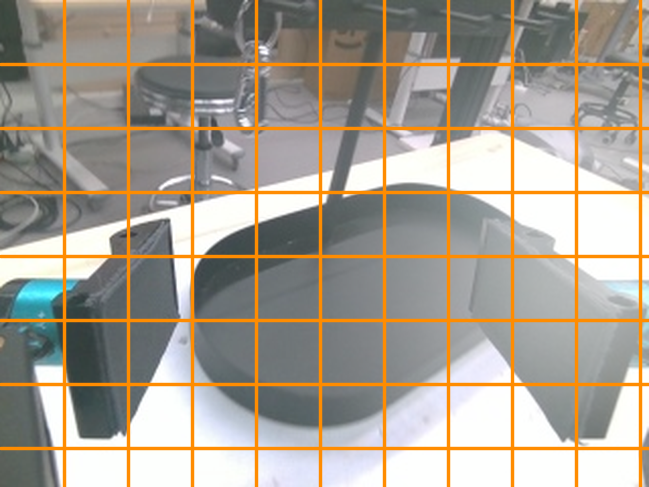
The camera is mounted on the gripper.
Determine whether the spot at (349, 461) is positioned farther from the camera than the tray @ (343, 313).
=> Nope
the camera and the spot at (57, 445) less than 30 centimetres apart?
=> Yep
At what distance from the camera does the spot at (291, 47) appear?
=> ~263.0 centimetres
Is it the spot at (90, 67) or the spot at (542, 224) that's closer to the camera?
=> The spot at (542, 224)
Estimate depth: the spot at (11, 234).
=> ~121.1 centimetres
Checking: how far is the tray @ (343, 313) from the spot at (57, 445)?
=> ~18.7 centimetres
